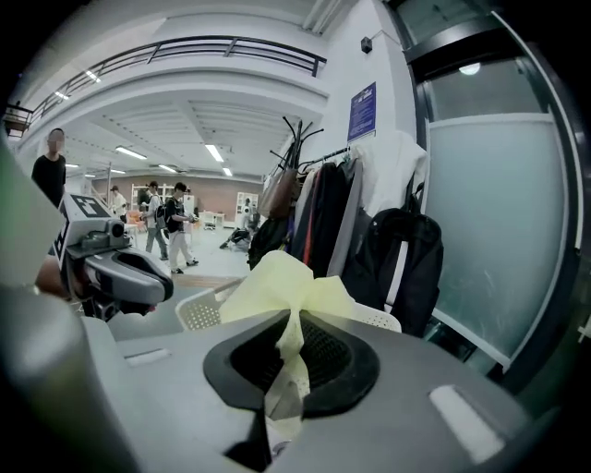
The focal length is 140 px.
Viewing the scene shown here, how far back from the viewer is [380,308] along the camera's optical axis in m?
0.360

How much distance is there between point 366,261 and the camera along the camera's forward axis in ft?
1.306

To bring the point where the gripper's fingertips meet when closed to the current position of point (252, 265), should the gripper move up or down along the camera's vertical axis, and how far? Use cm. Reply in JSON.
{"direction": "down", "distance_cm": 15.0}

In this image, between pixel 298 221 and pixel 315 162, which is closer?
pixel 298 221

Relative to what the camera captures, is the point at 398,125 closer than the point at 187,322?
No

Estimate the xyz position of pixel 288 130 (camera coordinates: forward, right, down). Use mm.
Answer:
(2285, -133, -2096)

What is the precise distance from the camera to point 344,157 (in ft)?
2.202

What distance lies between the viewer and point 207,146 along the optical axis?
7.903 ft

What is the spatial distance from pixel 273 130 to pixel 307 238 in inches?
106.93

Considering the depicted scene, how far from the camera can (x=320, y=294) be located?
0.109 m

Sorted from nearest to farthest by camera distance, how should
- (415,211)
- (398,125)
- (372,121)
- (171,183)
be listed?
(415,211), (398,125), (372,121), (171,183)

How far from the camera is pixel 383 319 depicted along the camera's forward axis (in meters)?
0.238

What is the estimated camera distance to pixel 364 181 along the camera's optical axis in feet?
1.993

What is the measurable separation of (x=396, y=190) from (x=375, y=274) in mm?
338

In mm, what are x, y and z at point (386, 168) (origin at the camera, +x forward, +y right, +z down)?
(503, 393, -308)

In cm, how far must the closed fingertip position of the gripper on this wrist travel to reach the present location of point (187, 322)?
23.6

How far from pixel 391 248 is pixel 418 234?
0.104 m

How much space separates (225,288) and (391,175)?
69.6cm

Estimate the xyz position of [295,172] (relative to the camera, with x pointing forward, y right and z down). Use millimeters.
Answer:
(728, -2, -373)

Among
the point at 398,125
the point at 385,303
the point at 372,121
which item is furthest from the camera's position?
the point at 372,121

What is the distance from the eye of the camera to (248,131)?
2371mm

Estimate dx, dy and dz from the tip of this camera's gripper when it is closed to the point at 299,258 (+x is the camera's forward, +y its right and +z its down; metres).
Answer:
(0.664, 0.030, 0.050)

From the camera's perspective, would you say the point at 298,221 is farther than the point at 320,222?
Yes

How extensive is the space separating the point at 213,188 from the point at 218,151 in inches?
79.18

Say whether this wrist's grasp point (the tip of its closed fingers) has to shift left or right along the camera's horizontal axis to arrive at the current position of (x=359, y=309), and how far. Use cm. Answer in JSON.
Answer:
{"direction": "right", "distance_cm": 14.5}

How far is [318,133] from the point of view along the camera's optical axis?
58.25 inches

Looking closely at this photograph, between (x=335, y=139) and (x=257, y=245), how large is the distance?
1.182m
